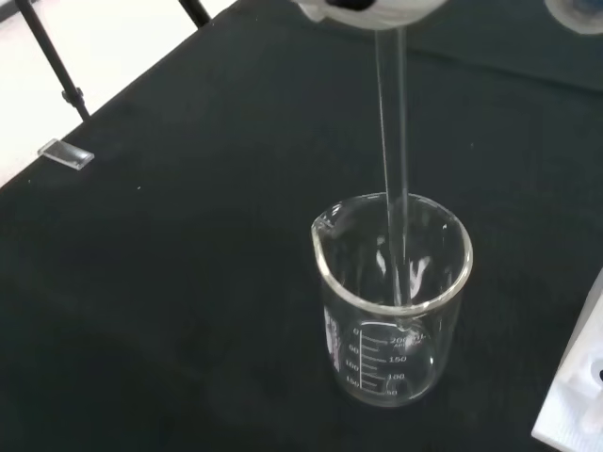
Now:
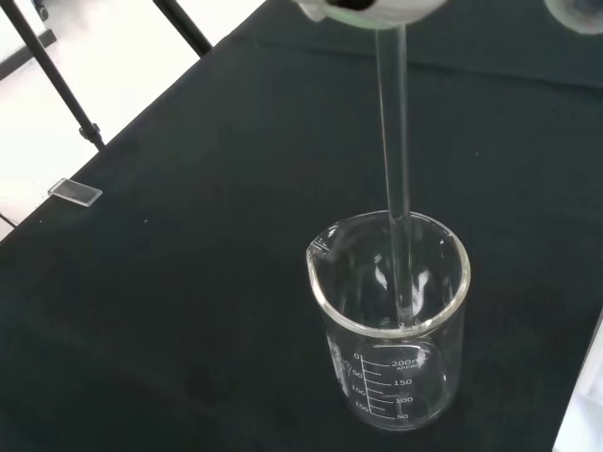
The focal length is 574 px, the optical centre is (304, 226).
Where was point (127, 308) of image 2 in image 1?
[117, 273]
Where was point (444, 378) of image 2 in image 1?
[431, 360]
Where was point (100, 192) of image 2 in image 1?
[92, 155]
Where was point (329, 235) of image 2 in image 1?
[333, 214]
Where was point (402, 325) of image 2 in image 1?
[399, 304]
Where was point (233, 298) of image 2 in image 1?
[225, 270]
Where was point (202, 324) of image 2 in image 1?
[193, 294]
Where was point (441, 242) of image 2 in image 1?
[444, 227]
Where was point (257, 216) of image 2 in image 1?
[252, 191]
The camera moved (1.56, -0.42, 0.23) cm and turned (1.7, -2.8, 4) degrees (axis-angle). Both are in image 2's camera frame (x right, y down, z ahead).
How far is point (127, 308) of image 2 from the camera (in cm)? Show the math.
Same point in image 1: (117, 273)
Lens distortion: small
Corrected for the turn = (117, 273) rotated by (-1.7, 2.8, -4) degrees = (151, 301)
Parallax in x = 151 − 127 = 24 px
Pixels from centre = 151 − 304 = -153 px
Depth = (focal length × move right − pixels from centre × move ahead) / parallax = (574 × 1.56 − (-153) × 0.23) / 24 = (895.44 − (-35.19)) / 24 = 930.63 / 24 = 38.8 cm
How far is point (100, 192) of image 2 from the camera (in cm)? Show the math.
Same point in image 1: (92, 155)
Lens distortion: small
Corrected for the turn = (92, 155) rotated by (-1.7, 2.8, -4) degrees = (120, 187)
Parallax in x = 120 − 100 = 20 px
Pixels from centre = 120 − 304 = -184 px
Depth = (focal length × move right − pixels from centre × move ahead) / parallax = (574 × 1.56 − (-184) × 0.23) / 20 = (895.44 − (-42.32)) / 20 = 937.76 / 20 = 46.9 cm
